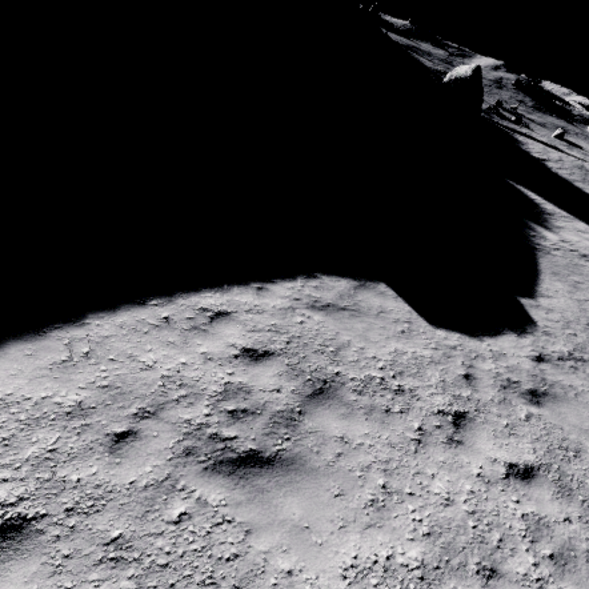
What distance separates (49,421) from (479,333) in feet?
26.9

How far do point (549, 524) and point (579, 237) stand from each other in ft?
58.3

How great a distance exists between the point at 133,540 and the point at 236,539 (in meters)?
0.93

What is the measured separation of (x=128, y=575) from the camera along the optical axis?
3.45 m

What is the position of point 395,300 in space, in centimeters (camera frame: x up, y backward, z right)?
(-18, -945, 223)

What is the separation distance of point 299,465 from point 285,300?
370cm

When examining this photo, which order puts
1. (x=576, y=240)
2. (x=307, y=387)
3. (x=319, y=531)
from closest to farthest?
(x=319, y=531)
(x=307, y=387)
(x=576, y=240)

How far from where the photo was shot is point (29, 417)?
4516 millimetres

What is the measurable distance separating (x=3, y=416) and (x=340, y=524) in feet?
12.3

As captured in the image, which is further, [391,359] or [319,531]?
[391,359]

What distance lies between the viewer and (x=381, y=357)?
7.31m

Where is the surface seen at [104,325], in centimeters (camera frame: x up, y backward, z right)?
(-48, -608, -271)

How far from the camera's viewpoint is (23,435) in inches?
170

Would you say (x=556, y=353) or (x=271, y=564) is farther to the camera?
(x=556, y=353)

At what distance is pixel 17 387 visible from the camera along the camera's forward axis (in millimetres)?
4823

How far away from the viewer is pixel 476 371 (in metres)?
7.85

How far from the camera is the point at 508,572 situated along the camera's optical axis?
14.4 ft

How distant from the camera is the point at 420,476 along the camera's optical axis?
17.2 feet

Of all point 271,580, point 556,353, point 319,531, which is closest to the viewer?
point 271,580

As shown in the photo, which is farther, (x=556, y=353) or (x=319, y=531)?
(x=556, y=353)

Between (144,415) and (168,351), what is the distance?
1.22m

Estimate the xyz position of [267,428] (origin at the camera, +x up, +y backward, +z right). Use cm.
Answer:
(-170, -523, -35)

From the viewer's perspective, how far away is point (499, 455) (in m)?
5.99
